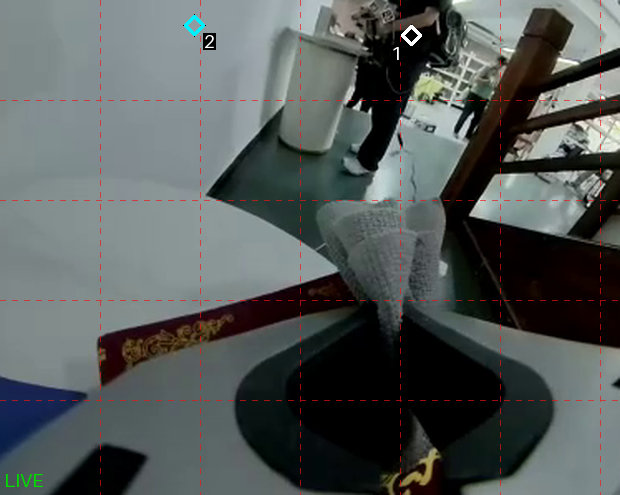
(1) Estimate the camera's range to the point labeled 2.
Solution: 523 mm
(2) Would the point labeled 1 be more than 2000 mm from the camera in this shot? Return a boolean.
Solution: false
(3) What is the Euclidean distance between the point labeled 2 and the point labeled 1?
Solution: 1063 mm
